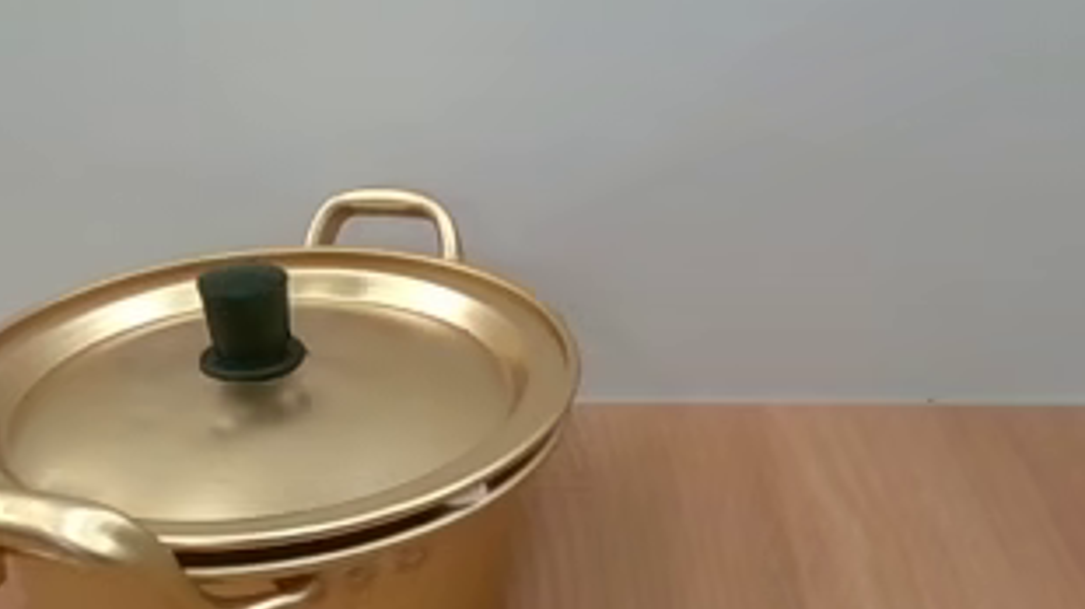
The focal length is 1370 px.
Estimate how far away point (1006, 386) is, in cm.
50.3
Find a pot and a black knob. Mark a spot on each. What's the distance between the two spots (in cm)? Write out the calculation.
Pot: at (243, 474), depth ≈ 31.4 cm
Black knob: at (243, 292), depth ≈ 34.4 cm
Offset across the image ≈ 4.5 cm
Depth offset = 34.4 − 31.4 = 3.0 cm
Straight-line distance = √(offset across the image² + depth offset²) = √(4.5² + 3.0²) = 5.4 cm
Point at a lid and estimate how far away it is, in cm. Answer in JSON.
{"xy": [274, 397], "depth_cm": 34.6}
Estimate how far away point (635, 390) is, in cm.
50.6
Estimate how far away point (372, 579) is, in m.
0.31
